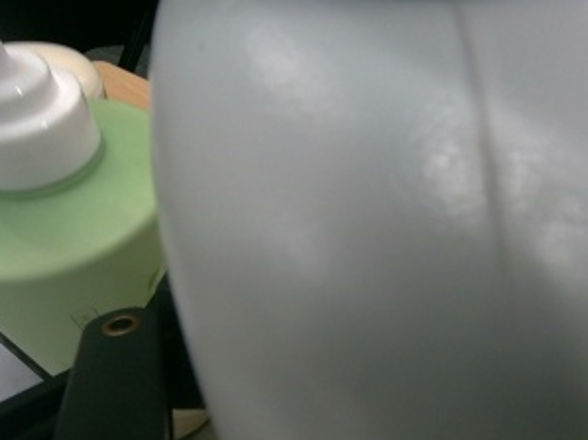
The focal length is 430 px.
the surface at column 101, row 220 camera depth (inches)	4.7
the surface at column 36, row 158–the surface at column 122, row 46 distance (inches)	67.7
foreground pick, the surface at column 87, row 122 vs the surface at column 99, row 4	surface at column 87, row 122
